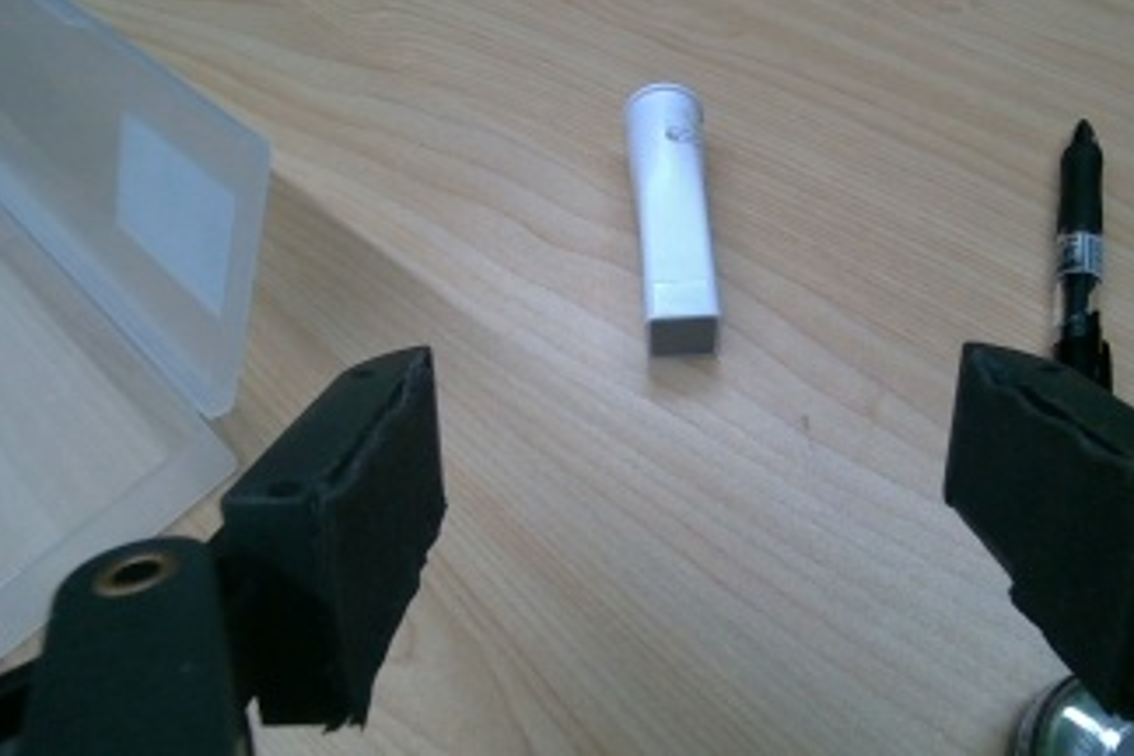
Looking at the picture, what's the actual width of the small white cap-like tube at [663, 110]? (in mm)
19 mm
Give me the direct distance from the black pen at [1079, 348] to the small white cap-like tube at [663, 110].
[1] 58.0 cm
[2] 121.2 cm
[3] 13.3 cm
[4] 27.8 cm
3
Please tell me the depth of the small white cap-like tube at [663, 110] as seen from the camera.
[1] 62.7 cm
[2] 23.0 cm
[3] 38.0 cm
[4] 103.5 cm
2
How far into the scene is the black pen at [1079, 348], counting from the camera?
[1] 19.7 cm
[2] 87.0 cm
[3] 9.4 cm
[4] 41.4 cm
1
